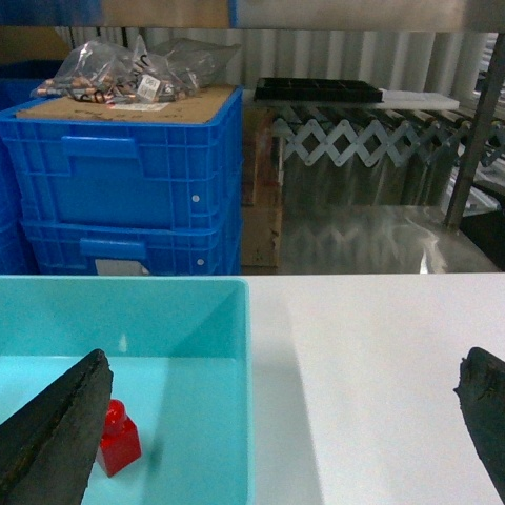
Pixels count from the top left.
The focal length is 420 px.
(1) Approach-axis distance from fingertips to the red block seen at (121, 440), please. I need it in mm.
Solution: 142 millimeters more.
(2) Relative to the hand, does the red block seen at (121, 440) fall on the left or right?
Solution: Left!
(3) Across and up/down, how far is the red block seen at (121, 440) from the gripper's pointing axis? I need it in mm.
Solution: Go 107 millimeters left and 219 millimeters down.
